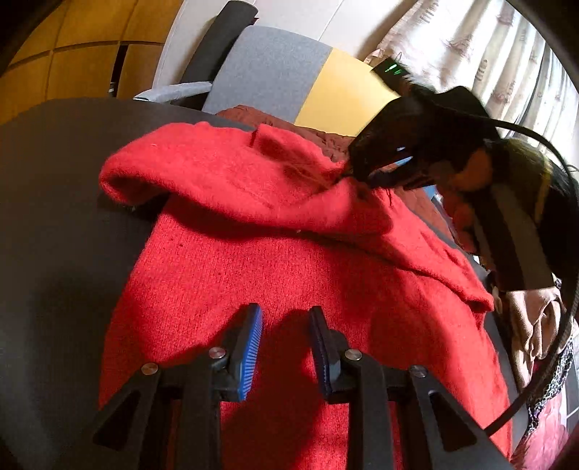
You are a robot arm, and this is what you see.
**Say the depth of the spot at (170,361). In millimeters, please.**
81 millimeters.

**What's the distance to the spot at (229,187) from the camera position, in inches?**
5.5 inches.

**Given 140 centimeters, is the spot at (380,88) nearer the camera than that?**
Yep.

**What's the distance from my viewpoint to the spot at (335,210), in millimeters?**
160 millimeters.

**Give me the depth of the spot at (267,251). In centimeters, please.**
14.4 centimeters.

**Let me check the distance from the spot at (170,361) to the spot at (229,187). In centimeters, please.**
11.0 centimeters.

